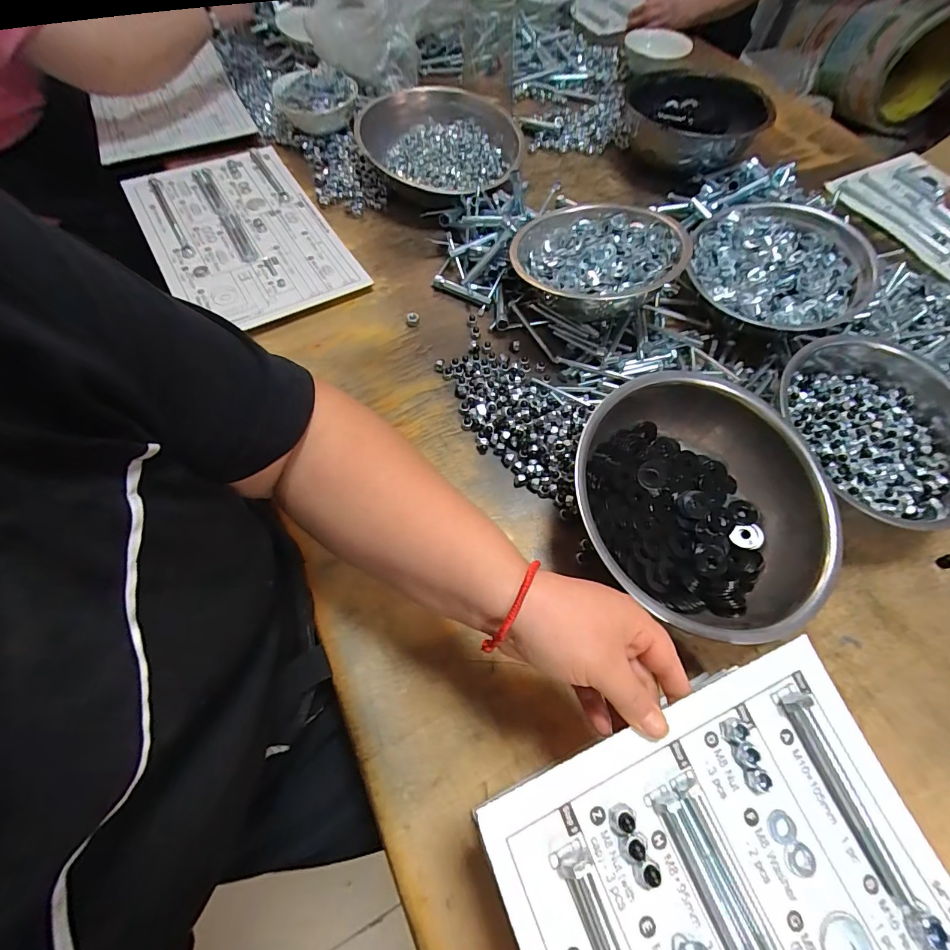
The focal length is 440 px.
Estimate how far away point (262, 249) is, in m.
0.63
